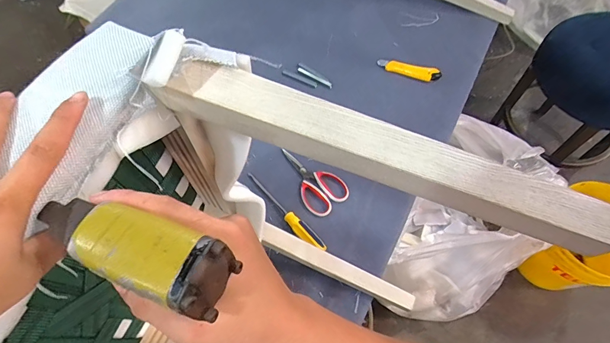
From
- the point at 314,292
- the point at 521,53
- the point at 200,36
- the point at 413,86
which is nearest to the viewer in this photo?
the point at 314,292

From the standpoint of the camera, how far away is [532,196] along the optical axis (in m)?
0.251

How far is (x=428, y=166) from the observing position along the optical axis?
0.863 feet

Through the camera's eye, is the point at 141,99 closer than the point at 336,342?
No

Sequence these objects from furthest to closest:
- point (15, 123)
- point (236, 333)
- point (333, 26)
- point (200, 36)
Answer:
1. point (200, 36)
2. point (333, 26)
3. point (15, 123)
4. point (236, 333)

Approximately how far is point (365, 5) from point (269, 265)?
3.067 feet

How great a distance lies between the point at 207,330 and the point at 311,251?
18.19 inches

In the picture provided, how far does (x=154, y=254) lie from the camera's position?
19.8cm

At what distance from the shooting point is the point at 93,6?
1911 mm

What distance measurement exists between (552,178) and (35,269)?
51.13 inches

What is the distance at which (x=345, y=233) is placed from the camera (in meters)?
0.771

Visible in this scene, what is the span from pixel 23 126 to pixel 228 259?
0.195 m

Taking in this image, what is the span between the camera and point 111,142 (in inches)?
11.61

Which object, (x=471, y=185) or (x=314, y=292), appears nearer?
(x=471, y=185)

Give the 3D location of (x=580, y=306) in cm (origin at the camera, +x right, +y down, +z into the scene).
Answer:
(96.9, 47.6, 127.4)

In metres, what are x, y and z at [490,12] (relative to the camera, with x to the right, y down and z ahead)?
(0.425, -0.364, 0.830)

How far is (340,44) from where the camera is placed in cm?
103.7

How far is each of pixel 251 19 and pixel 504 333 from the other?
1.392 meters

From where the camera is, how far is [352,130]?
275 mm

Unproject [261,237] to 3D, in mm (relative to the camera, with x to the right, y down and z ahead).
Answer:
(-80, 122, 669)

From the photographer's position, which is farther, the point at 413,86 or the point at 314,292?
the point at 413,86

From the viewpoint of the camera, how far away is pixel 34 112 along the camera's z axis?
0.282 meters

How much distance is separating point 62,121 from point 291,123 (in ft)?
0.532
